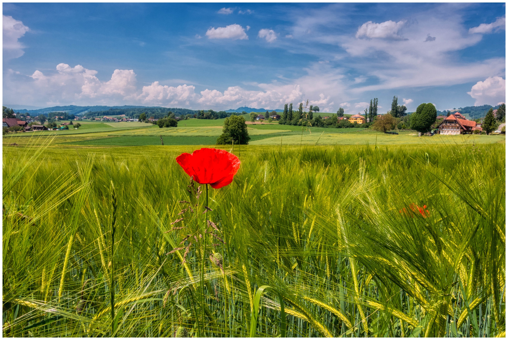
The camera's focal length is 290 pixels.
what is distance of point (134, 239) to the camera 36.3 cm.
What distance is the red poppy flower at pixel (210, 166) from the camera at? 35.2 cm.
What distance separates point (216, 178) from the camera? 35.1 cm.
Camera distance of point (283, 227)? 36.5 cm.
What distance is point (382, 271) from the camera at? 34.9 cm.
